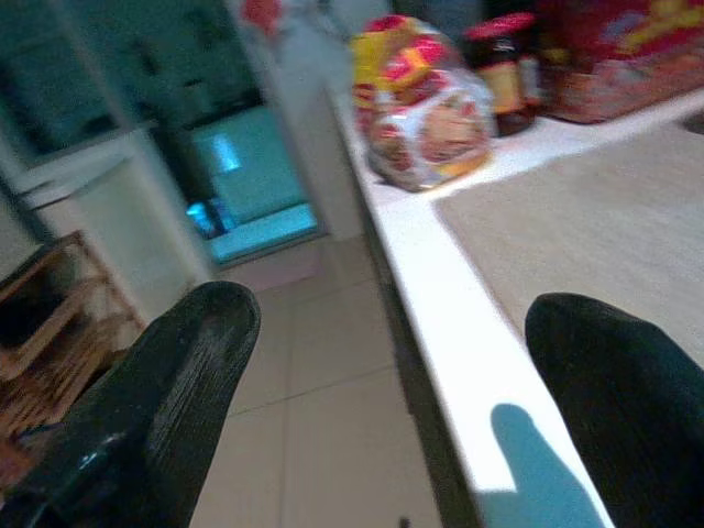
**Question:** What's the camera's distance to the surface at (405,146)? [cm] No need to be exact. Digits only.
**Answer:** 37

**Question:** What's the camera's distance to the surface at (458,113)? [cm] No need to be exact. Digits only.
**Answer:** 37

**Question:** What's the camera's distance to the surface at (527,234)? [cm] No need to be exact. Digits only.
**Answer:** 28

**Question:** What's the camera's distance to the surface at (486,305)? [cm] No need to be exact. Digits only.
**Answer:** 23

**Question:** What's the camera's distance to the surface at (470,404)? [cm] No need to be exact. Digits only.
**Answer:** 18

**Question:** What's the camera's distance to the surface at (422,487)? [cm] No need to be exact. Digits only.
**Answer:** 91

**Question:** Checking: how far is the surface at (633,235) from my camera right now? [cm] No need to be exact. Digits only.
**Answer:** 24

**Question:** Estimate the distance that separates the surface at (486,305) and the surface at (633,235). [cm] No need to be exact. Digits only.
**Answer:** 9

